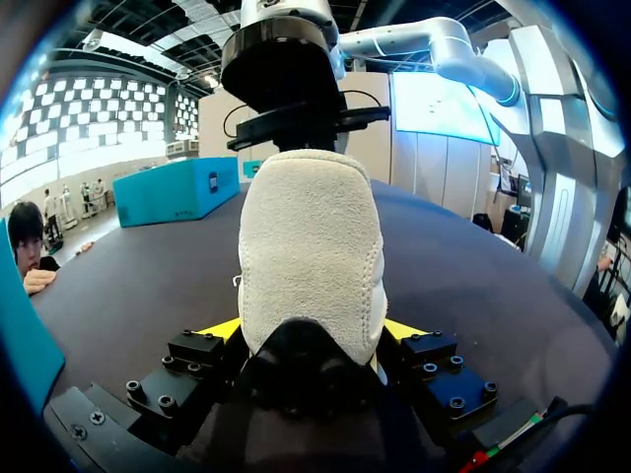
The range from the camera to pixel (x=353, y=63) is 151.1in.
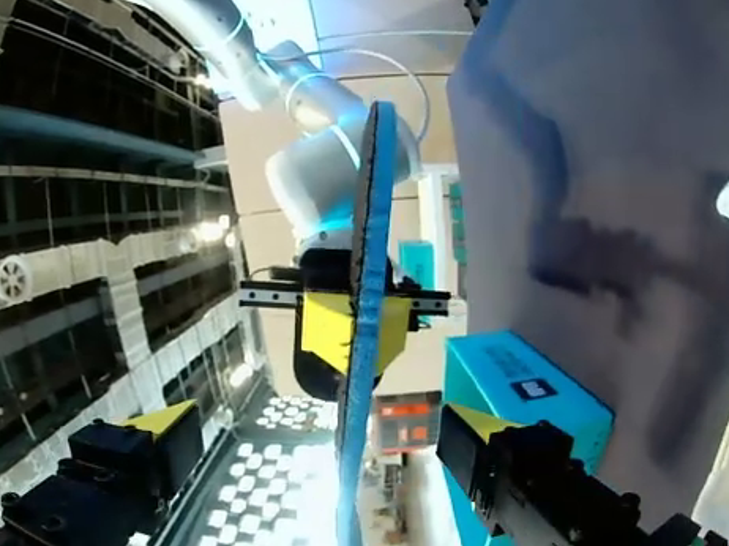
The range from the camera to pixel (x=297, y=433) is 299.3in.
